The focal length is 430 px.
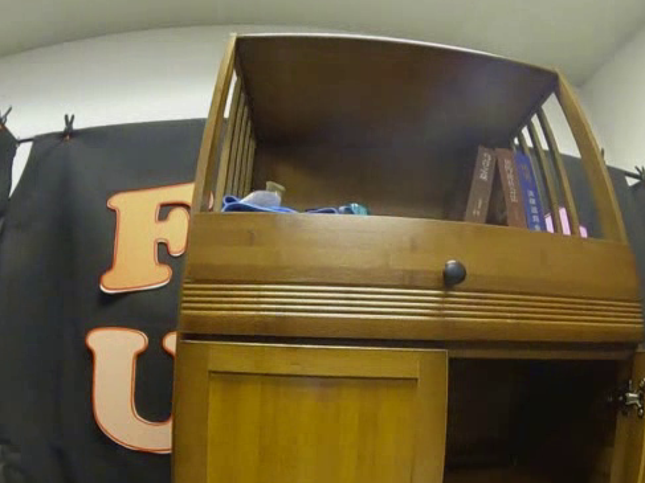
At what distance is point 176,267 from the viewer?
0.907 metres

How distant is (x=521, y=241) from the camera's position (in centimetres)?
45.1

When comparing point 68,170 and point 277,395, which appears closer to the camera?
point 277,395

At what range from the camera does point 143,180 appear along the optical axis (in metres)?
1.036

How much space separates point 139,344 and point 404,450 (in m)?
0.664

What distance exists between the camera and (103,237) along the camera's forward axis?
947 mm

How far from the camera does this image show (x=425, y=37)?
2318 mm

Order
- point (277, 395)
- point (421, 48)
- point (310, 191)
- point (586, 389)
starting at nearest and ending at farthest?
point (277, 395), point (586, 389), point (421, 48), point (310, 191)

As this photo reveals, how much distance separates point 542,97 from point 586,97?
1.899 m

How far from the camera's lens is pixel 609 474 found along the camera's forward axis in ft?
1.236

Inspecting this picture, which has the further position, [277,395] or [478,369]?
[478,369]

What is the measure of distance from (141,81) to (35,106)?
655mm

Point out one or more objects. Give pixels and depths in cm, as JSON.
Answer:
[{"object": "cabinet", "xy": [408, 297], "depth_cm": 41.8}]

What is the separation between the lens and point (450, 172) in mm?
949

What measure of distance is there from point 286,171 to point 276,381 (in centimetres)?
62.1

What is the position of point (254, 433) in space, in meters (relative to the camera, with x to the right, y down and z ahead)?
(-0.065, 0.210, 0.367)

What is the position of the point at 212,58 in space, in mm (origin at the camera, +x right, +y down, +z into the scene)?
(-573, -1202, 2133)

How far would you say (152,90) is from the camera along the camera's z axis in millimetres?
2048
